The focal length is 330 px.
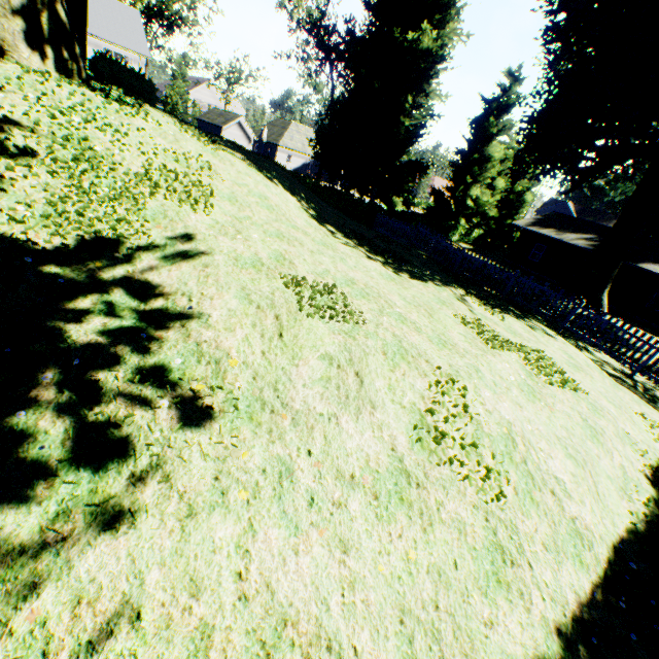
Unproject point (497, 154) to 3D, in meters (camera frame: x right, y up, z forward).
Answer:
(17.12, 17.74, 33.50)

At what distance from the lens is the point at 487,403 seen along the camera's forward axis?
5219mm

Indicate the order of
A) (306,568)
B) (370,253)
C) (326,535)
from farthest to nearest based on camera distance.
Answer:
(370,253) → (326,535) → (306,568)

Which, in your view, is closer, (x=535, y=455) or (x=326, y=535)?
(x=326, y=535)

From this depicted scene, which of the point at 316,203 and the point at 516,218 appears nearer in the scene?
the point at 316,203

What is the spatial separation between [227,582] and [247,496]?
2.13 ft

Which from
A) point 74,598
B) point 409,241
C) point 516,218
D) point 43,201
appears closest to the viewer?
point 74,598

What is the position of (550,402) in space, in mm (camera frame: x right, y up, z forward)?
(4310, -1417, 6430)

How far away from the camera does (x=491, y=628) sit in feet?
11.6

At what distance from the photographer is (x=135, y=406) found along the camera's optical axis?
11.0 ft

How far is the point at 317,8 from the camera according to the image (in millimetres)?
27625

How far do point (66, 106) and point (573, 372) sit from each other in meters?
13.3

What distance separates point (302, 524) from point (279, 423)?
1.07 metres

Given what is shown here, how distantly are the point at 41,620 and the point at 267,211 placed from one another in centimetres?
808

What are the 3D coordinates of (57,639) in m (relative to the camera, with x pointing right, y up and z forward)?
(-1.87, -2.13, 2.26)

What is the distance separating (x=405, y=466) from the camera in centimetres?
403

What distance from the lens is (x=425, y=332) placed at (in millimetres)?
6441

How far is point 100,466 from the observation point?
2918 millimetres

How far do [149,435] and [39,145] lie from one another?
5.82m

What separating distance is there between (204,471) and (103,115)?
27.7 ft

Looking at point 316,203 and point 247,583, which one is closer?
point 247,583

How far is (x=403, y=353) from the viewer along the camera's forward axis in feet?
17.3

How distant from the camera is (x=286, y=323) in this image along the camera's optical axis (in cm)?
483
